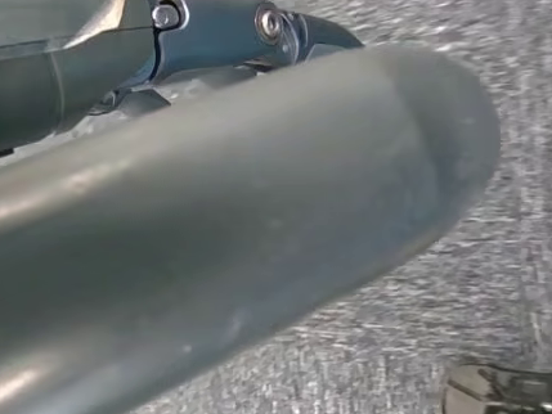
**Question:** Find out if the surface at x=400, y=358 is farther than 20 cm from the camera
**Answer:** yes

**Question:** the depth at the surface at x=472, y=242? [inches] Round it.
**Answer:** 15 in

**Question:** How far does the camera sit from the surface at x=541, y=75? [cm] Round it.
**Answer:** 34 cm

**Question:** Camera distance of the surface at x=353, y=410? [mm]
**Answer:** 414 mm

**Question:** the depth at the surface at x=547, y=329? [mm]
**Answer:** 350 mm

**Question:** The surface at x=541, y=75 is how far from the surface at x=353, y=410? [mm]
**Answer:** 261 mm

